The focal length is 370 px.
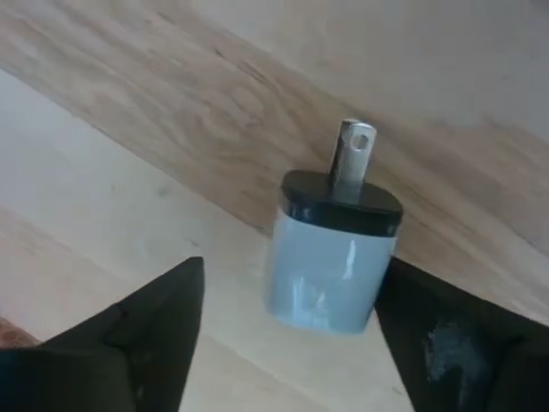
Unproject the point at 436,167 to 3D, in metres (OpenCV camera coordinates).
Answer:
(0.047, -0.011, 0.111)

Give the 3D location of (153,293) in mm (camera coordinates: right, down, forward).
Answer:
(-26, 19, 77)

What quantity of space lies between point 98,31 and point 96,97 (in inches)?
0.77

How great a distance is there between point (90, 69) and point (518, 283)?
0.487ft

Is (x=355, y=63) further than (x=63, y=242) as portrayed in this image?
No

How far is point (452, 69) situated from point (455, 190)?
0.113 ft

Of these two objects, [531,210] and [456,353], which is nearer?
[456,353]

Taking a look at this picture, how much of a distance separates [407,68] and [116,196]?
99 millimetres

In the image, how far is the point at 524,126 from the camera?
0.347 feet

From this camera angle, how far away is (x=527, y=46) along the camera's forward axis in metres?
0.101

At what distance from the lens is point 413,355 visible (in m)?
0.084

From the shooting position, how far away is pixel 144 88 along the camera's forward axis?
113 millimetres

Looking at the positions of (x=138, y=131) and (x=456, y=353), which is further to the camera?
(x=138, y=131)

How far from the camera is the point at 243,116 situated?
0.112 m

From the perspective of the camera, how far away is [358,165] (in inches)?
4.07

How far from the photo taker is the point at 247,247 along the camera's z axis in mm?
122

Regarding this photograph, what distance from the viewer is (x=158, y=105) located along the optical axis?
11.4 cm

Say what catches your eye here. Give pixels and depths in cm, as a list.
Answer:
- small white charger (329, 269): 9.1 cm
